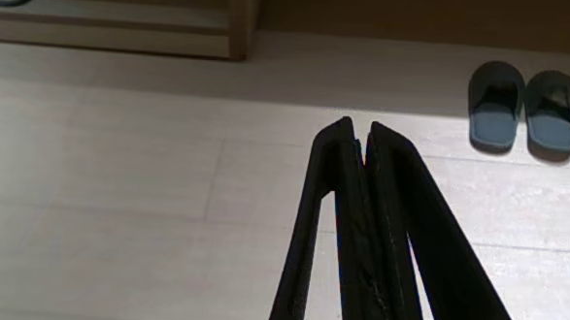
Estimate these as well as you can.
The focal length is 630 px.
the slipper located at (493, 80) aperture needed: 0.3 feet
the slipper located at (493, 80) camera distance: 4.0 feet
